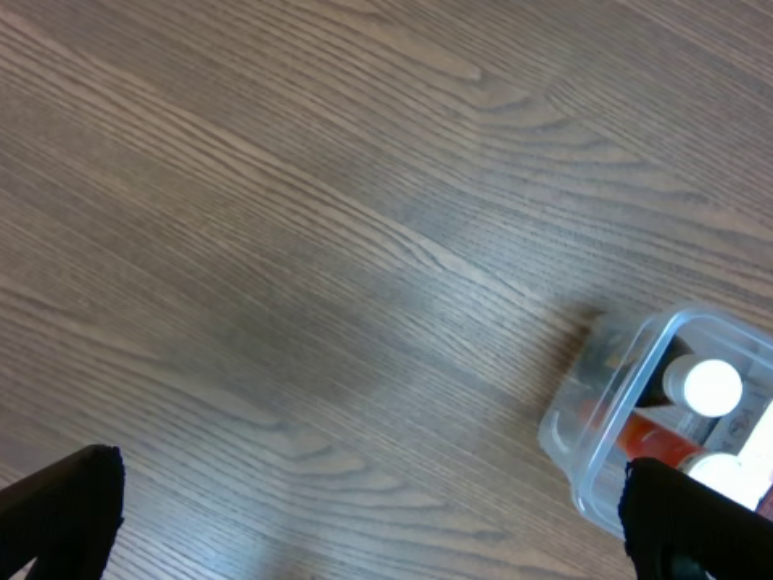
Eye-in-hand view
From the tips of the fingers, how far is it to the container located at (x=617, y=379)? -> approximately 247 millimeters
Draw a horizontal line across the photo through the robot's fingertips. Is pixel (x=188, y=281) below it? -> no
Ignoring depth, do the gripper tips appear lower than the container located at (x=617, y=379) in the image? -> yes
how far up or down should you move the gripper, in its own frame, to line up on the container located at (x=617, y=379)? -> down 104 millimeters
